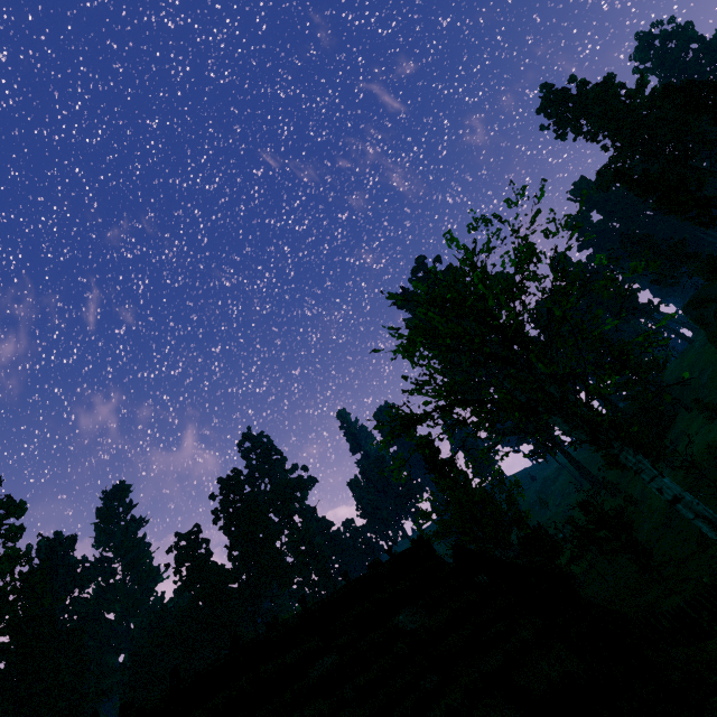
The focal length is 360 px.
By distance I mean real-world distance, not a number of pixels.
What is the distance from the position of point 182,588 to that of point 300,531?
20.9m

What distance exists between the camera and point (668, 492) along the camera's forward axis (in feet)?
36.4

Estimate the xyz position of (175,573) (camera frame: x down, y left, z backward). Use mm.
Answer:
(35270, 30113, -58938)

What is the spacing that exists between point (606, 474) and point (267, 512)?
219 ft

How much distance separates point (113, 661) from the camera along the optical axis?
73188mm

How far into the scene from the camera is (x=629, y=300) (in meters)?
74.6

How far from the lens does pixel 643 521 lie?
1795 inches

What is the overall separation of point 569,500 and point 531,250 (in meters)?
85.8

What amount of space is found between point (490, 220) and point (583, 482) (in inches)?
3334

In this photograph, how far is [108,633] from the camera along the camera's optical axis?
2867 inches

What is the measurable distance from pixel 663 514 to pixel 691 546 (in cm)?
1154

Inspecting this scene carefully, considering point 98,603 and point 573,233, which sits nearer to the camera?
point 573,233

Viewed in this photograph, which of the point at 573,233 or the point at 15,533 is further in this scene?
the point at 15,533

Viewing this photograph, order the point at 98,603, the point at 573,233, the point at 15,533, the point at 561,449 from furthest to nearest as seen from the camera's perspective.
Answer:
the point at 98,603
the point at 561,449
the point at 15,533
the point at 573,233

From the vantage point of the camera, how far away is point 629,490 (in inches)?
2242

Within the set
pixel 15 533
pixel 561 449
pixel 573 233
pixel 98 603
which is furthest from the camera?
pixel 98 603

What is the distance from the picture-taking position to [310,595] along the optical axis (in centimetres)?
7056

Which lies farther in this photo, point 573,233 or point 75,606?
point 75,606

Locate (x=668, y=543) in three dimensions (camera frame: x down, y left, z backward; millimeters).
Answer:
(15386, -25706, -29750)

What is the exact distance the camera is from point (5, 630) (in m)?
47.2

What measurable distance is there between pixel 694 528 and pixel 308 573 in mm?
65165

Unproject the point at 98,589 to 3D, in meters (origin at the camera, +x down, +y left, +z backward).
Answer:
(49.04, 55.22, -76.00)

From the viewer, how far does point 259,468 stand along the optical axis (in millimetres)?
78688
